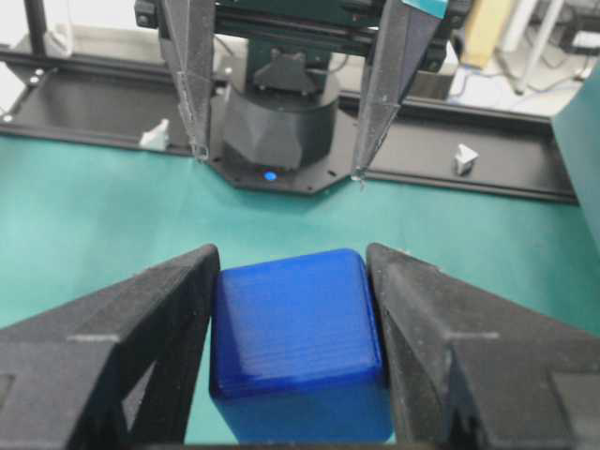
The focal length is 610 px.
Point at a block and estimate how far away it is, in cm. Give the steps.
Location: (298, 374)
Opposite edges: (211, 370), (378, 342)
Apparent size = √((378 - 211)² + (370 - 342)²) = 169 px
Real size ≈ 3.7 cm
Distance from the camera = focal length · real size / apparent size = 610 · 3.7 / 169 = 13.4 cm
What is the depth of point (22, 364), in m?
0.082
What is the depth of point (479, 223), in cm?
64.9
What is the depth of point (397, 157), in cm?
69.2
